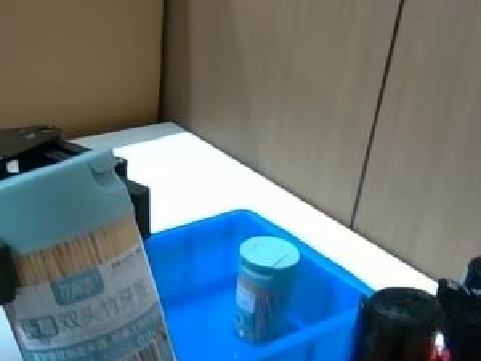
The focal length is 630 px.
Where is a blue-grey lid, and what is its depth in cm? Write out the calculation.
Pixel: (39, 207)
Opposite edges: (35, 171), (59, 241)
Span in pixels = sqrt((59 - 35)**2 + (241 - 171)**2) = 74 px
True span ~ 2.0 cm
Depth = focal length * true span / span in pixels = 630 * 2.0 / 74 = 17.0 cm
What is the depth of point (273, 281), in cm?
50.1
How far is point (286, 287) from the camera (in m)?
0.510
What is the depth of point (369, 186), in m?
0.689
